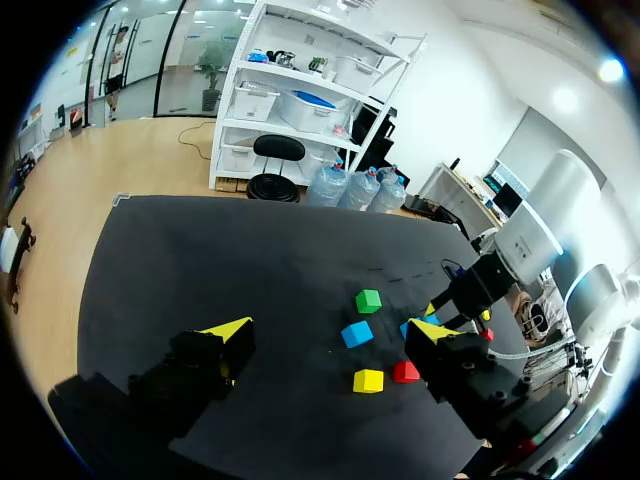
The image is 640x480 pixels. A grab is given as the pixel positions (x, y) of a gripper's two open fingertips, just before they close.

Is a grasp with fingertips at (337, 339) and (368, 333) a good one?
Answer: Yes

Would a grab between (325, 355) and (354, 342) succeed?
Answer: No

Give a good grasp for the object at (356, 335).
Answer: [[342, 318], [362, 357]]

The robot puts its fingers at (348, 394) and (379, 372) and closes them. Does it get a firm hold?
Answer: Yes

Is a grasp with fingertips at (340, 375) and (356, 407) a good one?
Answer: No

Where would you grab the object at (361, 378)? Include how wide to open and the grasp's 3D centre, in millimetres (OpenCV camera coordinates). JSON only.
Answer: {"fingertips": [[357, 405], [368, 360]], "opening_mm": 74, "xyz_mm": [48, 195, 249]}

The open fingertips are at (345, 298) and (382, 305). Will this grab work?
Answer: Yes

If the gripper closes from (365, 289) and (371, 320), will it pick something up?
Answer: Yes

